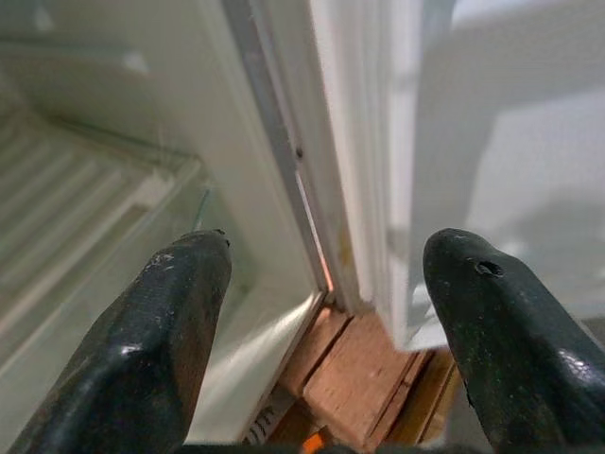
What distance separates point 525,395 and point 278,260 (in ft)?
1.381

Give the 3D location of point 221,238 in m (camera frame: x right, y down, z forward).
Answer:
(-0.021, 0.003, 0.100)

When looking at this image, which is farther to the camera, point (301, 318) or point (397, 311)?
point (301, 318)

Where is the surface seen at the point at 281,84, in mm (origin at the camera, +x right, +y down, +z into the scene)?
(-16, -93, 254)

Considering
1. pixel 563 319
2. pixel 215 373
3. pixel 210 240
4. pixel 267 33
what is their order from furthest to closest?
pixel 215 373 → pixel 267 33 → pixel 210 240 → pixel 563 319

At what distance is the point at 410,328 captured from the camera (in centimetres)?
36.0

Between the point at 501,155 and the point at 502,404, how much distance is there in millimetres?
282

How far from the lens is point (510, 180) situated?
332mm

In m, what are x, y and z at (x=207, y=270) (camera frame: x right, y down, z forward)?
(-0.020, 0.009, 0.079)

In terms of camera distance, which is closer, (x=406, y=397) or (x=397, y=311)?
(x=397, y=311)

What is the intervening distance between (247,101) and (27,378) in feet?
0.879

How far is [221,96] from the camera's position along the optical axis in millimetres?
284

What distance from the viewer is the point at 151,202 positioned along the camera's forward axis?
34.9 cm

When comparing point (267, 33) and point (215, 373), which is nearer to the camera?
point (267, 33)

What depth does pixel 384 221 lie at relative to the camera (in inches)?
9.64

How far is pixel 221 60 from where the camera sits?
25.6 centimetres

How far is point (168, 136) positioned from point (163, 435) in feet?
1.096

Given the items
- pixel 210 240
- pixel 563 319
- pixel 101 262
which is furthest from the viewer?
pixel 101 262

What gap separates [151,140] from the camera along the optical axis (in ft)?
1.250

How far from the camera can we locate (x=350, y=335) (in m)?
0.519

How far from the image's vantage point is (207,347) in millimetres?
85

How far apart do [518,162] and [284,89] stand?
200 mm

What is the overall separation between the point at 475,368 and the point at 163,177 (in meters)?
0.326
